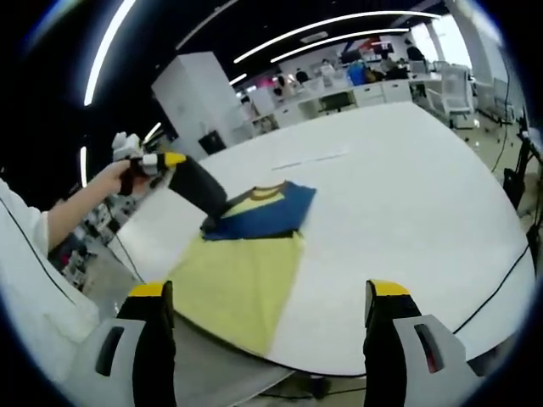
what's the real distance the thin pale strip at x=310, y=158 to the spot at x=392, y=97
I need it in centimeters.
204.8
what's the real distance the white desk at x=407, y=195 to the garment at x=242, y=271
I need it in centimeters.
38.3
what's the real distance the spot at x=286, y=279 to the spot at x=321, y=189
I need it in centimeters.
25.4
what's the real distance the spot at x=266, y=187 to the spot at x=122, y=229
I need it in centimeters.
163.8
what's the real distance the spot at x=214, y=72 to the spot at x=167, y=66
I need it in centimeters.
96.2
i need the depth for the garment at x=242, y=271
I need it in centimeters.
35.0
